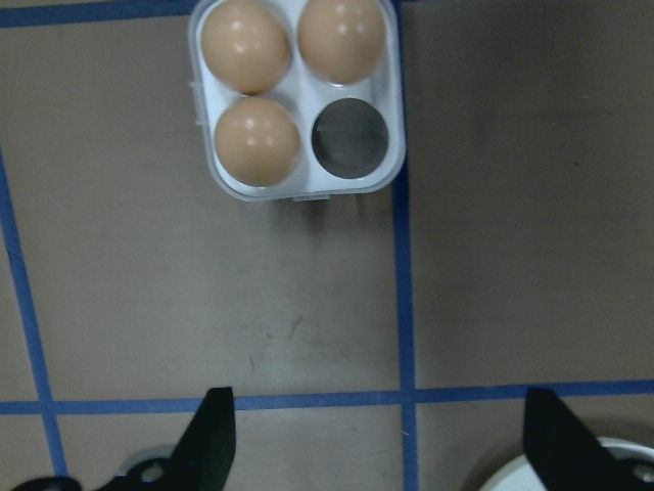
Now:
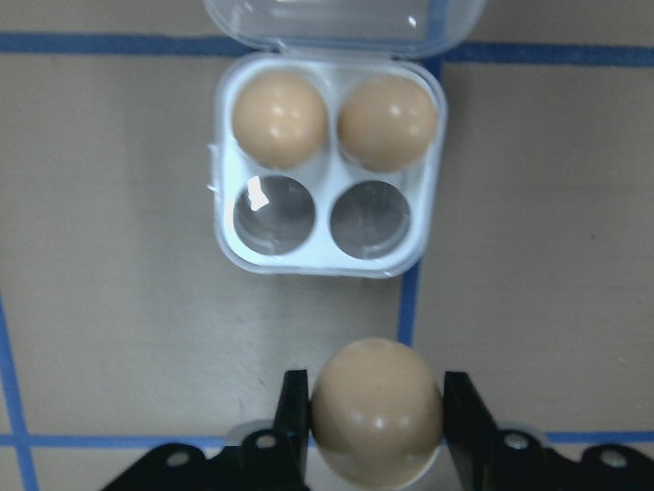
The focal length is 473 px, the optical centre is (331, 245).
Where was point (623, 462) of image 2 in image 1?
on the gripper
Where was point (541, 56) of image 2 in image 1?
out of view
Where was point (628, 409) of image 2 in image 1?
out of view
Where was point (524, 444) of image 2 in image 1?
on the gripper
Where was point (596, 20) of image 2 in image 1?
out of view
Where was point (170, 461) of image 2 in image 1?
on the gripper
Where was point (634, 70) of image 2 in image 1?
out of view
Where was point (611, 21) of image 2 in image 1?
out of view
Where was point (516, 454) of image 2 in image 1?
on the gripper
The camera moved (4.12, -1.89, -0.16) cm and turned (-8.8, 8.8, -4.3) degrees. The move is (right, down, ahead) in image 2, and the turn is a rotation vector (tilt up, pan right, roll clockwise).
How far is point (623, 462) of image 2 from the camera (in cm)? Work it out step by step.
In image 1: it moves with the camera, so can't triangulate
Estimated depth: about 9.8 cm
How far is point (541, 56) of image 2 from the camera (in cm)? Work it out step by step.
In image 1: out of view, so can't triangulate
Estimated depth: about 24.3 cm
